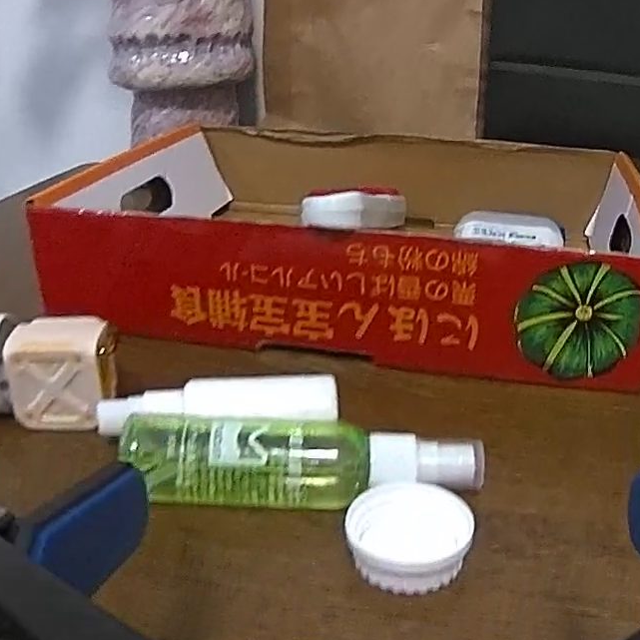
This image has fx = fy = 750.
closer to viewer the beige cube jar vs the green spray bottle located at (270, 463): green spray bottle
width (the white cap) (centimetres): 4
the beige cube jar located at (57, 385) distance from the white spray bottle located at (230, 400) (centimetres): 8
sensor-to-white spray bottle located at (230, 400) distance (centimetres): 28
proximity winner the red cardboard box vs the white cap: white cap
